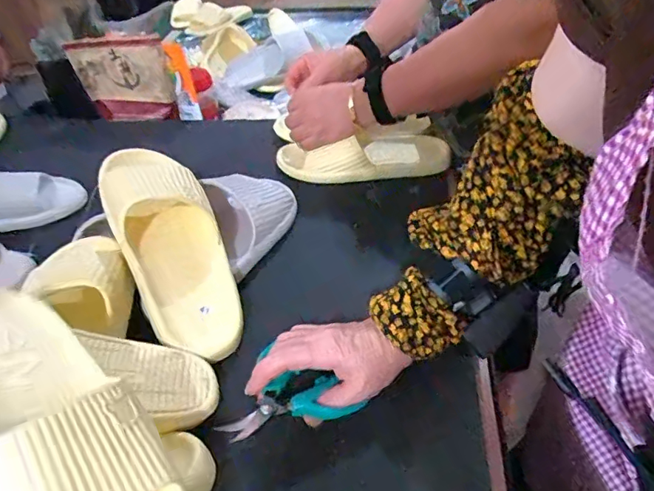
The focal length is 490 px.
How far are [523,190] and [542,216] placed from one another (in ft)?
0.103

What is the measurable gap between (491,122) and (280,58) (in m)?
0.971

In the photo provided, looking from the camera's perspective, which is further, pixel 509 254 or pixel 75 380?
pixel 509 254

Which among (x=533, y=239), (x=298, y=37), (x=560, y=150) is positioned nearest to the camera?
(x=560, y=150)

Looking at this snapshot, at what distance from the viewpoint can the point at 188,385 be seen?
1.365 ft

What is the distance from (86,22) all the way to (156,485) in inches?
94.63

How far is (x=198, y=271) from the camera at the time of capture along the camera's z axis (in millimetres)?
521

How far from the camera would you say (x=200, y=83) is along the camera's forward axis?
3.323 ft

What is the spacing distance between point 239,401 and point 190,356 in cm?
6.2

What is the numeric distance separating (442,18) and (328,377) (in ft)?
1.552

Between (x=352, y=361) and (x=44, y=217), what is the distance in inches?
19.90

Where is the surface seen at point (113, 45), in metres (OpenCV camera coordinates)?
(-0.391, -0.366, 0.902)

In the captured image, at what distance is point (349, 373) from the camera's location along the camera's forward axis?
0.409 metres

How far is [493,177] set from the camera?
15.01 inches

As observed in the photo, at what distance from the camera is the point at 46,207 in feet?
2.256

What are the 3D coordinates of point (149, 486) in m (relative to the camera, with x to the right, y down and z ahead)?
(-0.106, 0.144, 0.294)

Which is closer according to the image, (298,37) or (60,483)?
(60,483)

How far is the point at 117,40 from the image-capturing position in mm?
903

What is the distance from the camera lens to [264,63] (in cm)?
122.4

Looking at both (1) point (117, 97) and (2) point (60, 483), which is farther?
(1) point (117, 97)

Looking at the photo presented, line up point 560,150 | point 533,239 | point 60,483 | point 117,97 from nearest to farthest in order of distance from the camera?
point 60,483 → point 560,150 → point 533,239 → point 117,97

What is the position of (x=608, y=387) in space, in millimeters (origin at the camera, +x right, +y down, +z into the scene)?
(239, 121, 419)

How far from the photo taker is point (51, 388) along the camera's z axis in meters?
0.341
